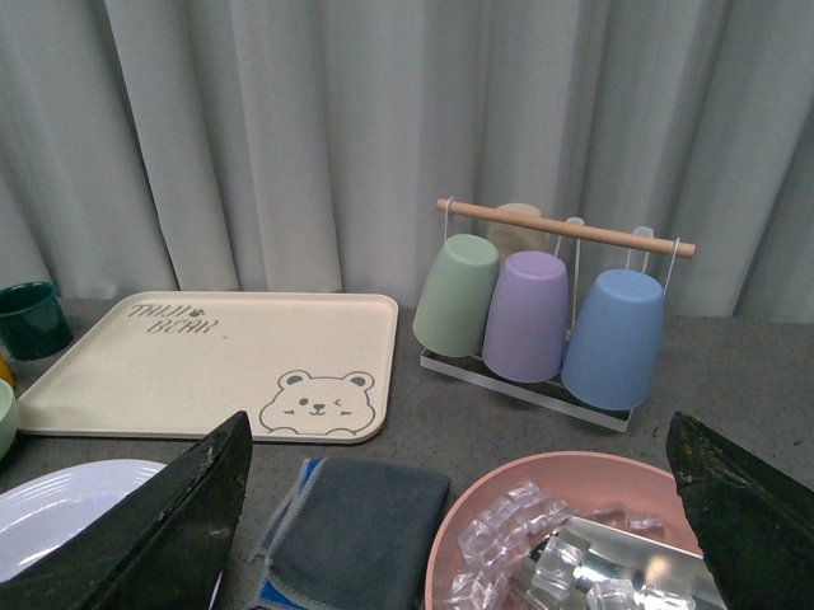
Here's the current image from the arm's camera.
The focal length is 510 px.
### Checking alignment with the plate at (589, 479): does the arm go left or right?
right

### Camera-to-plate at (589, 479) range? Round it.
about 34 cm

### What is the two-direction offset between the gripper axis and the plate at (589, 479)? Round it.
right by 11 cm / down by 20 cm

